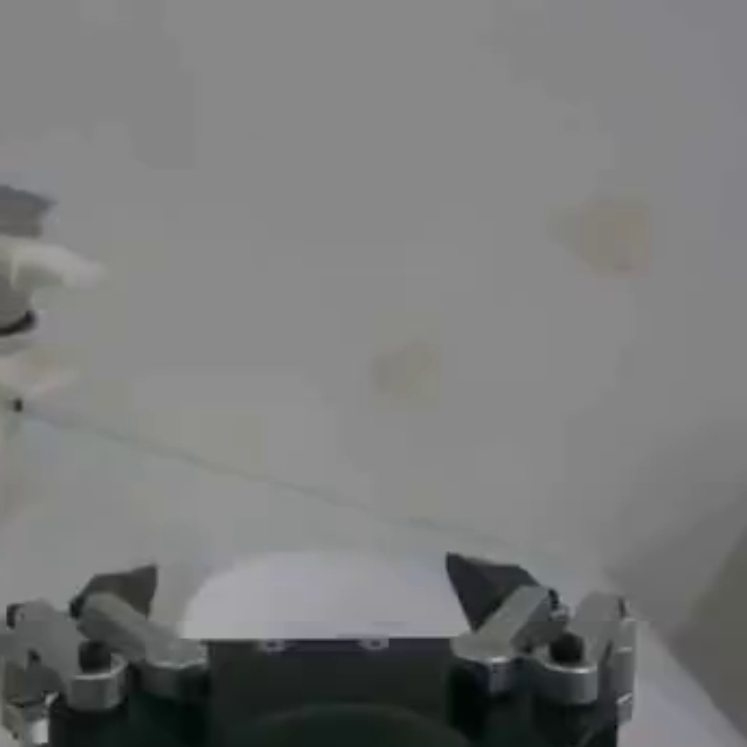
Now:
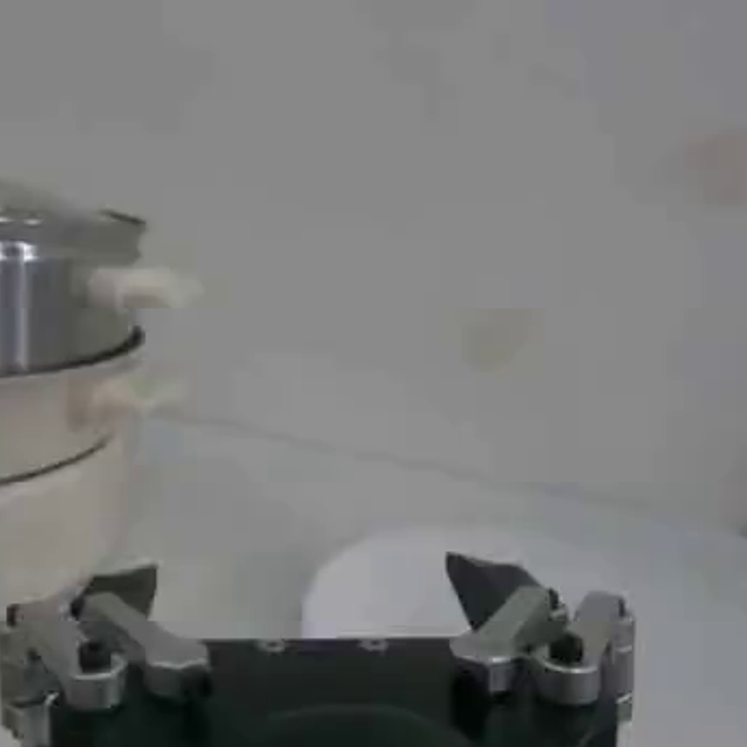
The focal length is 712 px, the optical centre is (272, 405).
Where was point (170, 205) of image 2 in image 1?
[80, 201]
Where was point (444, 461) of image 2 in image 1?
[334, 492]
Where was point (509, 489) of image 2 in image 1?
[395, 525]
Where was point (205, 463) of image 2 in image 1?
[88, 472]
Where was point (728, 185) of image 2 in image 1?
[617, 252]
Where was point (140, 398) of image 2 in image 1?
[25, 384]
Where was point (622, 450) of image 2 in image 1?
[504, 495]
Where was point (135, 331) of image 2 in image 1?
[27, 314]
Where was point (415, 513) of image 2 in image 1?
[302, 540]
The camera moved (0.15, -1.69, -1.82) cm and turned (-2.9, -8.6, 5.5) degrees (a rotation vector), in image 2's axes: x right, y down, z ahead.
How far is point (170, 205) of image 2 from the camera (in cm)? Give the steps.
Match in image 1: (80, 201)
Lens distortion: small
Without the rotation = (80, 201) rotated by (2.9, 8.6, -5.5) degrees = (169, 182)
Parallax in y = 182 - 205 = -23 px
Pixels from centre = 182 - 405 = -223 px
Depth = (focal length * move down - pixels from centre * move ahead) / parallax = (712 * (-1.69) - (-223) * (-1.82)) / (-23) = (-1203.28 - 405.86) / (-23) = -1609.14 / (-23) = 70.0 cm
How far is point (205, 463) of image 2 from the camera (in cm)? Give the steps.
Match in image 1: (88, 472)
Lens distortion: small
Without the rotation = (88, 472) rotated by (2.9, 8.6, -5.5) degrees = (204, 446)
Parallax in y = 446 - 463 = -17 px
Pixels from centre = 446 - 405 = 41 px
Depth = (focal length * move down - pixels from centre * move ahead) / parallax = (712 * (-1.69) - 41 * (-1.82)) / (-17) = (-1203.28 - (-74.62)) / (-17) = -1128.66 / (-17) = 66.4 cm
